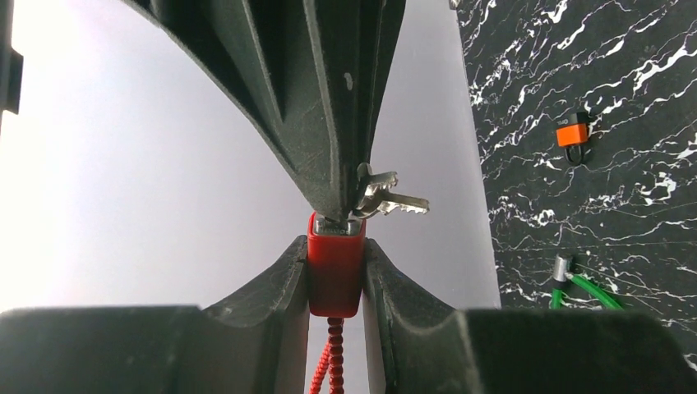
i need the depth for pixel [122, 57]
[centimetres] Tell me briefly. The camera is separated from pixel [122, 57] by 74.8 centimetres.
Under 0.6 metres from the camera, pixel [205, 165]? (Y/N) N
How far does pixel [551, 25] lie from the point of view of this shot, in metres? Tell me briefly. Pixel [551, 25] lies at roughly 0.544 metres from the camera.
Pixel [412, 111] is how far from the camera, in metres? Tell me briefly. Pixel [412, 111] sits 0.819 metres from the camera.
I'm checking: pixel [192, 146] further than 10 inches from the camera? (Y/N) Y
